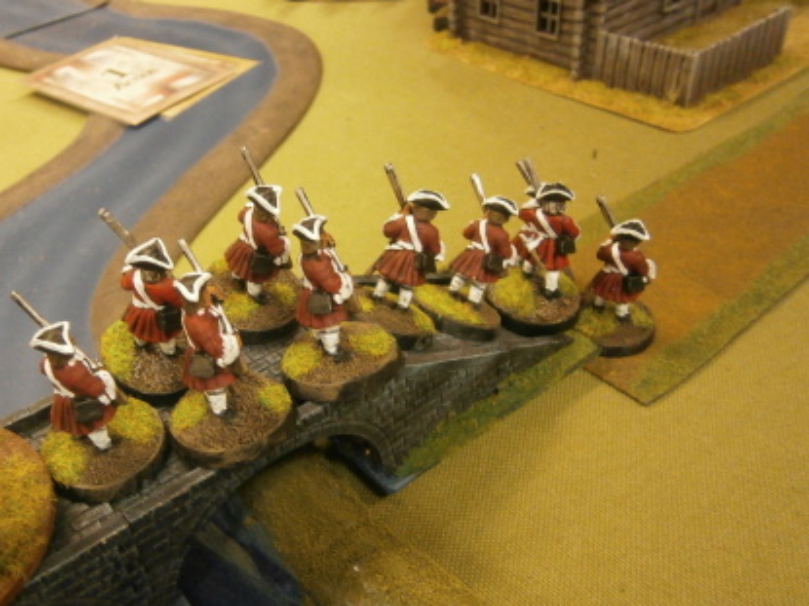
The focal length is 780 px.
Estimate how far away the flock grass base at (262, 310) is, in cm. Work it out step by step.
Opposite edges: (213, 284), (298, 284)
True size ≈ 2.0 cm
Size in pixels = 298 - 213 = 85 px
Distance = focal length × true size / size in pixels = 780 × 2.0 / 85 = 18.4 cm
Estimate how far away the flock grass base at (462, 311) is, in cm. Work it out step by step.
Opposite edges: (414, 296), (499, 331)
True size ≈ 2.5 cm
Size in pixels = √((499 - 414)² + (331 - 296)²) = 92 px
Distance = focal length × true size / size in pixels = 780 × 2.5 / 92 = 21.2 cm
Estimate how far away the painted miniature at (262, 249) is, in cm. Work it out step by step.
Opposite edges: (246, 190), (263, 293)
True size ≈ 2.3 cm
Size in pixels = √((263 - 246)² + (293 - 190)²) = 104 px
Distance = focal length × true size / size in pixels = 780 × 2.3 / 104 = 17.2 cm
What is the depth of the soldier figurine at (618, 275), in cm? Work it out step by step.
Opposite edges: (623, 220), (623, 319)
True size ≈ 3.1 cm
Size in pixels = 319 - 220 = 99 px
Distance = focal length × true size / size in pixels = 780 × 3.1 / 99 = 24.4 cm
